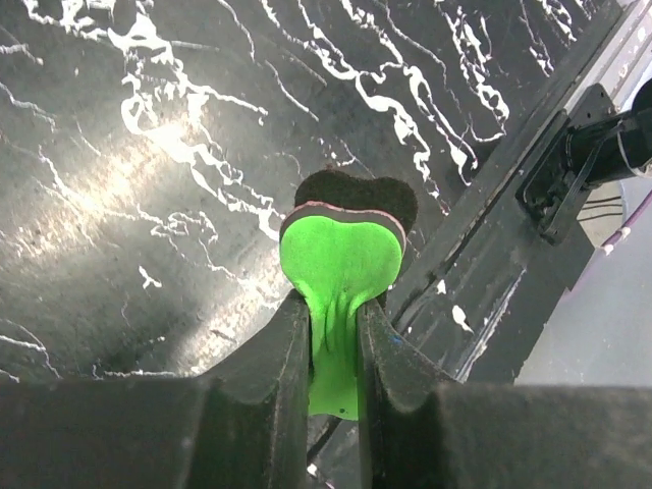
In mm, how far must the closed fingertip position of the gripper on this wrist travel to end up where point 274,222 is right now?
159

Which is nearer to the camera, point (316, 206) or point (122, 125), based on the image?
point (316, 206)

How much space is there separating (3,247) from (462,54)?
0.38 meters

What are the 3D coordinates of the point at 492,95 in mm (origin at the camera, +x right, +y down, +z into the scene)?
(157, -140, 409)

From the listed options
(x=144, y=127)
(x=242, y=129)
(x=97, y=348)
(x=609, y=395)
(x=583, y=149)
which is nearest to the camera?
(x=609, y=395)

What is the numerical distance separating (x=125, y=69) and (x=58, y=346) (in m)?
0.16

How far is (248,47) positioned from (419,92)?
5.80 inches

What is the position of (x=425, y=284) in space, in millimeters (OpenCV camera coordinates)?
(81, 33, 355)

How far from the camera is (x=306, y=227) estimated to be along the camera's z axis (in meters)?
0.12

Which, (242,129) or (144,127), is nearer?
(144,127)

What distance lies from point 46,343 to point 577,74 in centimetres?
54.6

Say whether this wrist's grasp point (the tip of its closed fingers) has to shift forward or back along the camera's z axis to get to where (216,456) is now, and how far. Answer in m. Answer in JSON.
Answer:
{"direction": "back", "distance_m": 0.106}

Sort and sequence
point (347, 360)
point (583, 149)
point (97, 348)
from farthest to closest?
point (583, 149) → point (97, 348) → point (347, 360)

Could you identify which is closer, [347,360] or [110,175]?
[347,360]

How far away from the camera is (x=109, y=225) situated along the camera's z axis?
254 millimetres

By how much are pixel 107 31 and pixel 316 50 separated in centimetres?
13.9

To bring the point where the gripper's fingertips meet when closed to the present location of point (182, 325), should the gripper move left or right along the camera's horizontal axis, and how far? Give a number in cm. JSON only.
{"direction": "left", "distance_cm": 8.8}

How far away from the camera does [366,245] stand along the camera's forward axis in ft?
0.39

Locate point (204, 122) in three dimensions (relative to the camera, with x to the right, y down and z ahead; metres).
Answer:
(-0.078, -0.078, 0.285)

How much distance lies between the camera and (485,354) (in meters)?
0.37

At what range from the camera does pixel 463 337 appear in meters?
0.36

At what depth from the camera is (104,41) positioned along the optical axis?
0.26 m

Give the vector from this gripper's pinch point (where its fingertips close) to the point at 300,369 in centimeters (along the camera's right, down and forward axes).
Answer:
(-0.7, 0.6, -6.1)

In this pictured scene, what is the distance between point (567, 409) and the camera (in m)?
0.03

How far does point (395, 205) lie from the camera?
131 mm

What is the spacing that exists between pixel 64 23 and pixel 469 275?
0.34 meters

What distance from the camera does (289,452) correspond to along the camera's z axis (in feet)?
0.24
